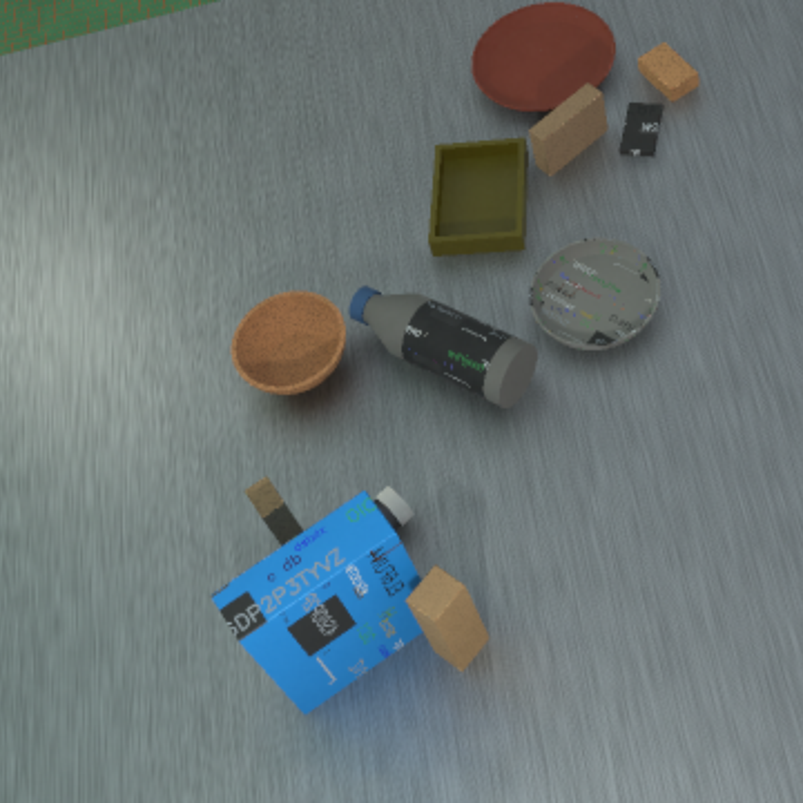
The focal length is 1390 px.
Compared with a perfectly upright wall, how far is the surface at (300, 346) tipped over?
89°
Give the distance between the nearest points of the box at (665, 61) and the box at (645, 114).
0.010 metres
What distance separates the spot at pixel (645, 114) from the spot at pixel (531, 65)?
0.130 metres
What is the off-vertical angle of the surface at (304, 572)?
90°
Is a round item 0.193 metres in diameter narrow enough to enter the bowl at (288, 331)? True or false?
false
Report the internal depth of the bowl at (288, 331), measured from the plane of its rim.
0.031 metres
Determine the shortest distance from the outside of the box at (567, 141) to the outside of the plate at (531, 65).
0.019 metres
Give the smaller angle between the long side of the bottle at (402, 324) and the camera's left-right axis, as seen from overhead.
35°
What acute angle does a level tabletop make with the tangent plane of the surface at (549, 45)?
0°
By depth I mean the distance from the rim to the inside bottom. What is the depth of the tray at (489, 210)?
0.015 metres
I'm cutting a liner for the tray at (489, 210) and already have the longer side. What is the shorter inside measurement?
0.070 metres
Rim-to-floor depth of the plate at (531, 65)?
0.010 metres
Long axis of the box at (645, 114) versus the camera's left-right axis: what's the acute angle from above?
76°
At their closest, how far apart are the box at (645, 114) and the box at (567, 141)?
0.015 metres
